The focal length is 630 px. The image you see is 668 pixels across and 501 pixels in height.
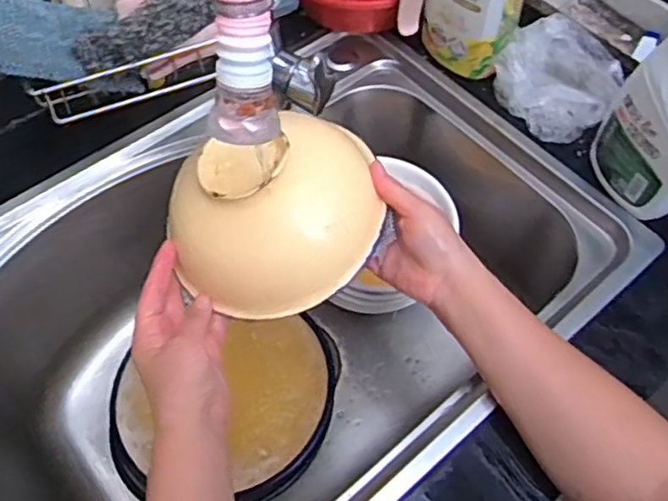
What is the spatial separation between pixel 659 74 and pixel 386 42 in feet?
0.947

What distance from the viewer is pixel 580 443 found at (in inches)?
16.47

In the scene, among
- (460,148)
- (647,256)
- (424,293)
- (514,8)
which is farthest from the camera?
(460,148)

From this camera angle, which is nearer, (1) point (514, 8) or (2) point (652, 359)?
(2) point (652, 359)

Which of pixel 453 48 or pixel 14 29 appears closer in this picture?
pixel 14 29

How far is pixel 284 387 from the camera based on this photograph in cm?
56.4

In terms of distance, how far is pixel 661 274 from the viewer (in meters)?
0.535

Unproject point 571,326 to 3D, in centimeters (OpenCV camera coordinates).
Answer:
(19.9, 6.3, 51.7)

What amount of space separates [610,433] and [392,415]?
0.997 feet

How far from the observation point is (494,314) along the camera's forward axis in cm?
46.3

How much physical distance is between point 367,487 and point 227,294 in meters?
0.179

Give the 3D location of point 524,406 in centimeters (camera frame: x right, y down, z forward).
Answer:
(13.6, 11.1, 44.2)

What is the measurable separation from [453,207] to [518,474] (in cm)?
29.7

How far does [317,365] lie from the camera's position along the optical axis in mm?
571

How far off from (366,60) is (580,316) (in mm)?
367

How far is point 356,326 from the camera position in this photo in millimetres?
732

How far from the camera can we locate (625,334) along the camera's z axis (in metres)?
0.507

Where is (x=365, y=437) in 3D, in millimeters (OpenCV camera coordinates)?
(34, 203, 676)

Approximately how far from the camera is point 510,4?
594 millimetres

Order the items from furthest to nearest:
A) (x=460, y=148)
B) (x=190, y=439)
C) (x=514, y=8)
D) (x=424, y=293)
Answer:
(x=460, y=148)
(x=514, y=8)
(x=424, y=293)
(x=190, y=439)

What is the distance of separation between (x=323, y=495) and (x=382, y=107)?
1.352 feet

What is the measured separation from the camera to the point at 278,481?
526 millimetres
